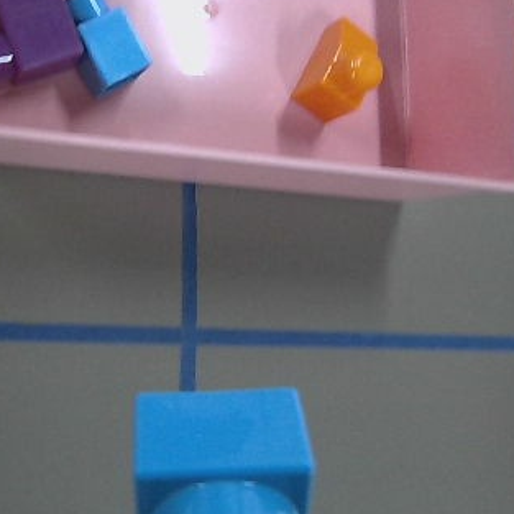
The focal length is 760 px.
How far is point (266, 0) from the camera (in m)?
0.52
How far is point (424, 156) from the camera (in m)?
0.52
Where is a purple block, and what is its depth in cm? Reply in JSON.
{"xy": [28, 5], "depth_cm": 42.4}
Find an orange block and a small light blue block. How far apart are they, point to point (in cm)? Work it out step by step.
Orange block: at (342, 71), depth ≈ 47.3 cm
Small light blue block: at (237, 434), depth ≈ 15.8 cm
Gap in the image plane ≈ 14.8 cm
Depth gap = 47.3 − 15.8 = 31.5 cm
Total distance = √(gap in the image plane² + depth gap²) = √(14.8² + 31.5²) = 34.8 cm
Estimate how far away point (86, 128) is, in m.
0.46
